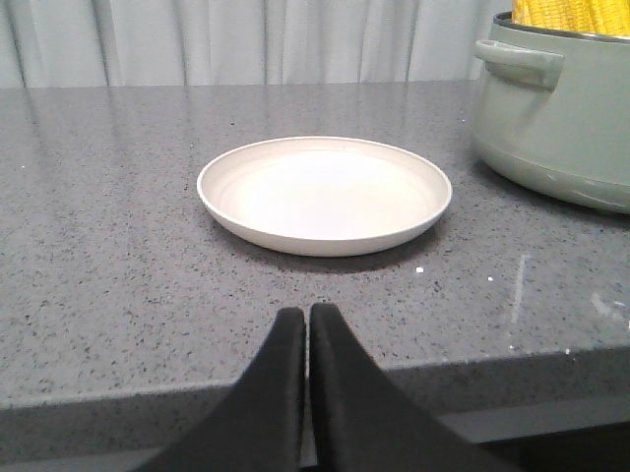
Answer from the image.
Q1. how far forward must the claw go to be level with the cream plate
A rough figure will do.
A1. I'd say 0.28 meters.

